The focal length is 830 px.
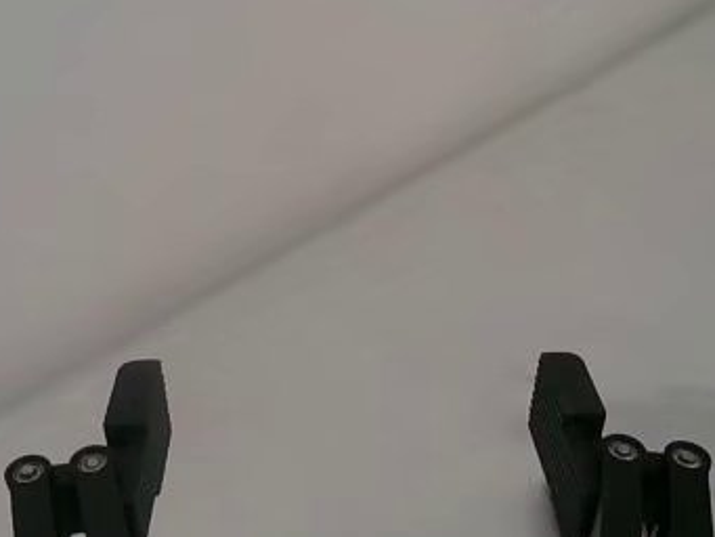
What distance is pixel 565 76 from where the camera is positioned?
0.669 meters

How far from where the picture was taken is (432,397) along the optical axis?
376 mm

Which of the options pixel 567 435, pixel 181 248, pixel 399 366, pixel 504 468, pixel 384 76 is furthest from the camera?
pixel 384 76

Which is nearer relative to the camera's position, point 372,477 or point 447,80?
point 372,477

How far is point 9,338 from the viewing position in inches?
16.01

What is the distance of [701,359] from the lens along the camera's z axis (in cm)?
35.9

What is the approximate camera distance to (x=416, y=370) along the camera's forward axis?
0.394 m

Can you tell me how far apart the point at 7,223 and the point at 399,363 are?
0.201 m

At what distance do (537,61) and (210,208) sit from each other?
1.005ft

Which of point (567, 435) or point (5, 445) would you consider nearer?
point (567, 435)

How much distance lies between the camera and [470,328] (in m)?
0.412

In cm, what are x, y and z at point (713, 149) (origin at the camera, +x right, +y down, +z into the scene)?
(21.5, -7.1, 51.4)

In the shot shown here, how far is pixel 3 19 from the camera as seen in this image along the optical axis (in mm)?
373

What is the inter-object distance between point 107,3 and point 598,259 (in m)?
0.280

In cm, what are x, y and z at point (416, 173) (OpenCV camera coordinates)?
(4.0, -6.5, 57.9)

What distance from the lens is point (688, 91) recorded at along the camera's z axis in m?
0.596

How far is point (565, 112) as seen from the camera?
1.999 feet

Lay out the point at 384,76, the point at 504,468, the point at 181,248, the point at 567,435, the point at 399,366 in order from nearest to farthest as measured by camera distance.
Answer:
the point at 567,435, the point at 504,468, the point at 399,366, the point at 181,248, the point at 384,76

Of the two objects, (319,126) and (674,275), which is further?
(319,126)

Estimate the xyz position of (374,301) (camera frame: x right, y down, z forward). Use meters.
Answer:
(0.009, 0.018, 0.451)

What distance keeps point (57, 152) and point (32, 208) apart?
0.030 metres

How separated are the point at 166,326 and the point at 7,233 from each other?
108mm

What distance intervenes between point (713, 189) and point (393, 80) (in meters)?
0.210
